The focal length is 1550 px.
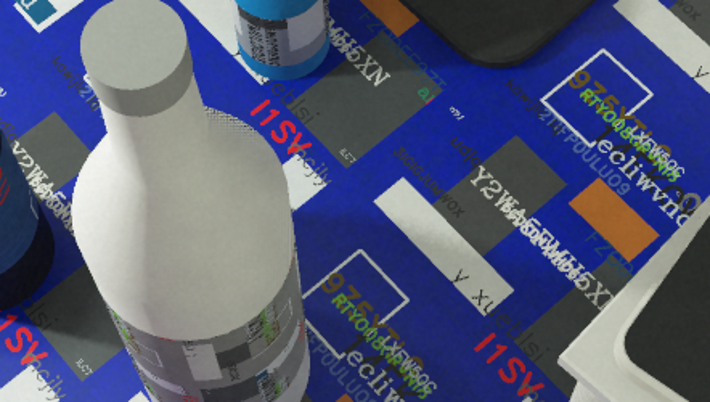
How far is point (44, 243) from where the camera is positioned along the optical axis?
710 millimetres

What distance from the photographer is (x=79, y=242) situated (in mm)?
531

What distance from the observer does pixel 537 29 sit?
765 millimetres

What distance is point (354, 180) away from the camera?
745mm

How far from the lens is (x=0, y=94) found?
2.512 feet

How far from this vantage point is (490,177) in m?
0.74

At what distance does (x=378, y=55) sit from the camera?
0.77 metres
